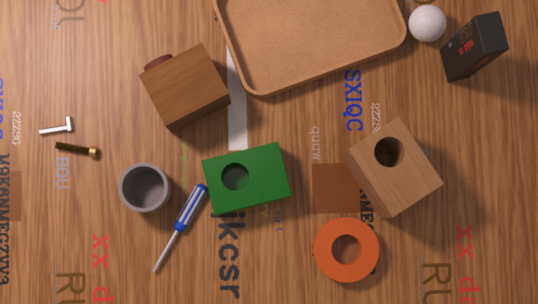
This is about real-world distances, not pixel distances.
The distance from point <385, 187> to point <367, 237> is 0.077 meters.
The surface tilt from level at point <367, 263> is 0 deg.
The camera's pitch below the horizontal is 84 deg.
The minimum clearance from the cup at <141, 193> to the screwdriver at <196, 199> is 0.018 meters.
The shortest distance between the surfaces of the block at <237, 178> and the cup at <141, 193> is 0.038 meters.
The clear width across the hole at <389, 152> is 0.030 meters.
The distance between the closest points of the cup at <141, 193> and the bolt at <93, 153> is 0.042 meters.
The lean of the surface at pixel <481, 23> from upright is 90 deg.
